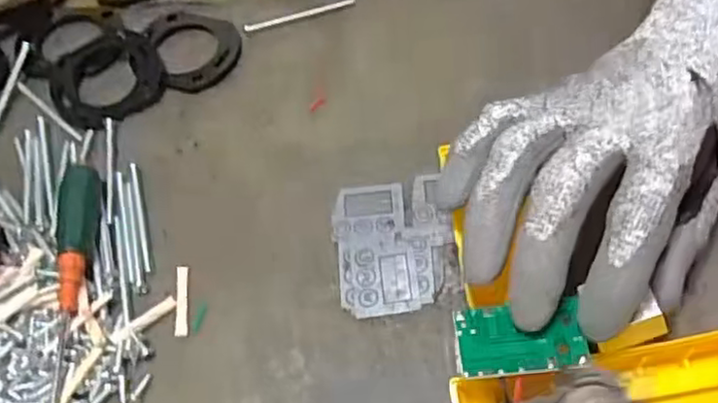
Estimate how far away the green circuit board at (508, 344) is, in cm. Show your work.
Edge pixels: (455, 357), (588, 342)
True size: about 4.8 cm
Size in pixels = sqrt((588 - 455)^2 + (357 - 342)^2) = 134 px
Focal length: about 680 px
Distance from the camera = focal length * true size / size in pixels = 680 * 4.8 / 134 = 24.4 cm
